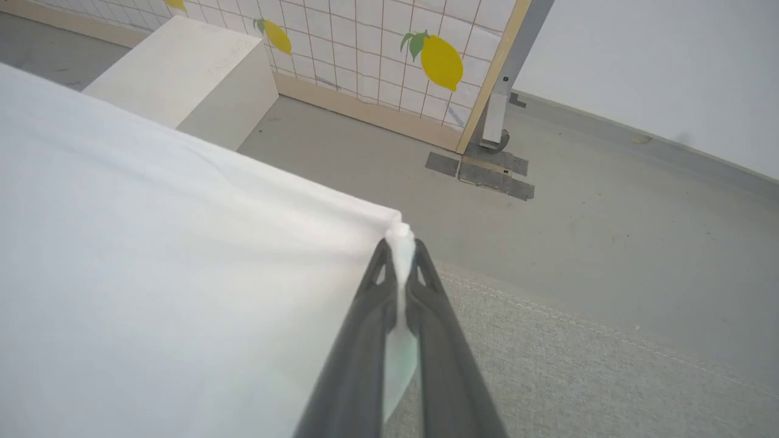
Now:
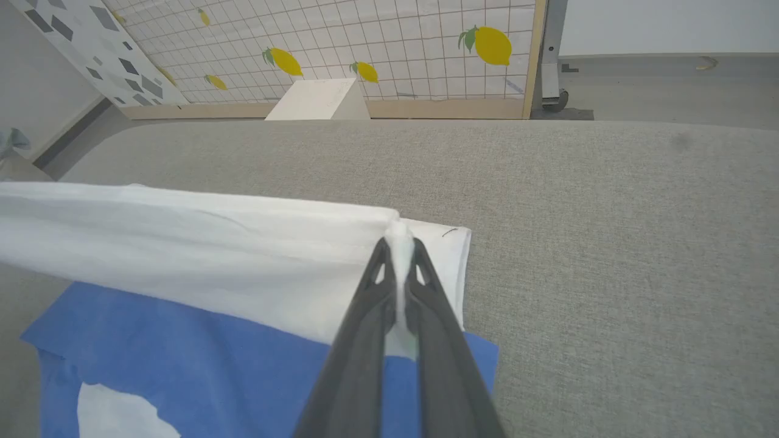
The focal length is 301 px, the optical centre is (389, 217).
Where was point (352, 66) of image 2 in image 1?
[256, 21]
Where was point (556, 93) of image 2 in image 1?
[497, 137]
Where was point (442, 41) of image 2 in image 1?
[382, 34]
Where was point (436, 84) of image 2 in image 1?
[366, 83]
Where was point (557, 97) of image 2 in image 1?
[497, 142]
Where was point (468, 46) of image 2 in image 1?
[413, 53]
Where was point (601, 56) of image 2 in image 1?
[552, 102]
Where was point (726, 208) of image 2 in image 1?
out of view
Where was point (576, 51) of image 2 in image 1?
[529, 89]
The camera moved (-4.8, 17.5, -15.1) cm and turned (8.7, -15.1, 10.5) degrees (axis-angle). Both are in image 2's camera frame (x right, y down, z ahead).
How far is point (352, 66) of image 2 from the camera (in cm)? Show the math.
Same point in image 1: (256, 21)
Lens distortion: small
Without the rotation = (256, 21) rotated by (-8.7, 15.1, -10.5) degrees = (325, 109)
Shift in y = 109 - 66 = 43 px
Pixels from centre = 109 - 217 = -108 px
Depth = (focal length · move down - pixels from centre · move ahead) / shift = (301 · 17.5 - (-108) · (-15.1)) / 43 = (5267.5 - 1630.8) / 43 = 3636.7 / 43 = 84.6 cm
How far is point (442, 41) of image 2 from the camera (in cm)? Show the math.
Same point in image 1: (382, 34)
Lens distortion: small
Without the rotation = (382, 34) rotated by (-8.7, 15.1, -10.5) degrees = (432, 87)
Shift in y = 87 - 41 = 46 px
Pixels from centre = 87 - 217 = -130 px
Depth = (focal length · move down - pixels from centre · move ahead) / shift = (301 · 17.5 - (-130) · (-15.1)) / 46 = (5267.5 - 1963) / 46 = 3304.5 / 46 = 71.8 cm
